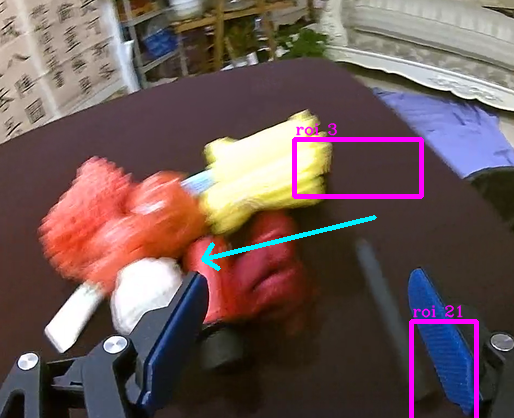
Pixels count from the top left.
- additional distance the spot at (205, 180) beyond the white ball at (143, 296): 9 cm
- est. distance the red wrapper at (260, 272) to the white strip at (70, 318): 12 cm
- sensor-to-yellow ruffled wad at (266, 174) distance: 18 cm
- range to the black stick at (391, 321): 15 cm
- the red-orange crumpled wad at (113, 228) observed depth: 16 cm
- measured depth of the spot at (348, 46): 155 cm
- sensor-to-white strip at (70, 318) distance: 17 cm
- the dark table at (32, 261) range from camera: 21 cm
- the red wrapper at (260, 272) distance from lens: 15 cm
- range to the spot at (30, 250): 22 cm
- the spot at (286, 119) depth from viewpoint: 29 cm
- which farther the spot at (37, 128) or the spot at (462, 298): The spot at (37, 128)
